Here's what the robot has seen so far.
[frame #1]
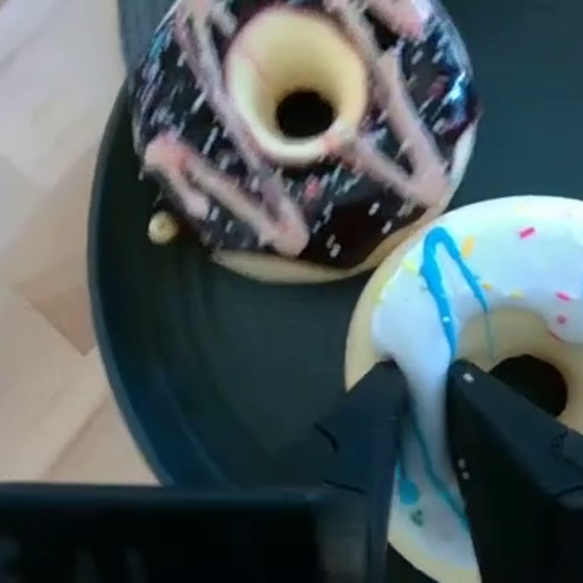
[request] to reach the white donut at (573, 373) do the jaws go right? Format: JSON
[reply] {"value": true}
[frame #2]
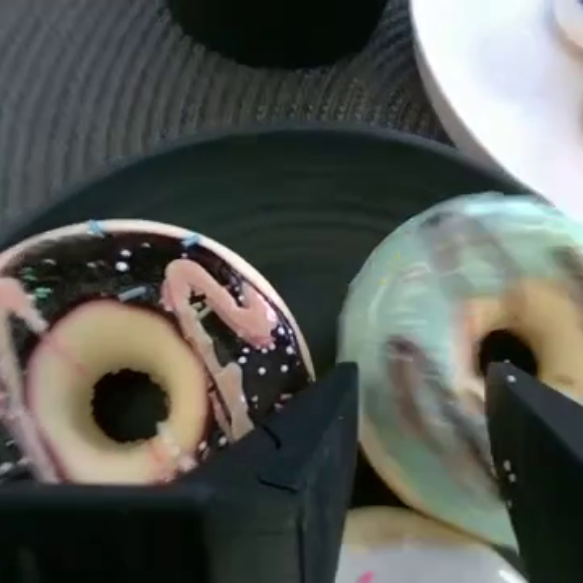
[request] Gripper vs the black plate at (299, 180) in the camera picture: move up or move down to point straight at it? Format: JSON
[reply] {"value": "up"}
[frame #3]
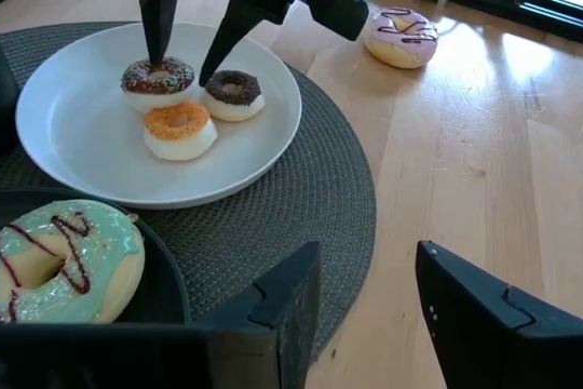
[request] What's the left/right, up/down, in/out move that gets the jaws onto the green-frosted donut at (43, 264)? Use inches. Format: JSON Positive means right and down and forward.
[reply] {"right_in": -6, "down_in": 1, "forward_in": 2}
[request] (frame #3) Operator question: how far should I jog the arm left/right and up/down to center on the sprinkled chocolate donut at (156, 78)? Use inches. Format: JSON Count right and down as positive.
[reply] {"right_in": -6, "down_in": -2}
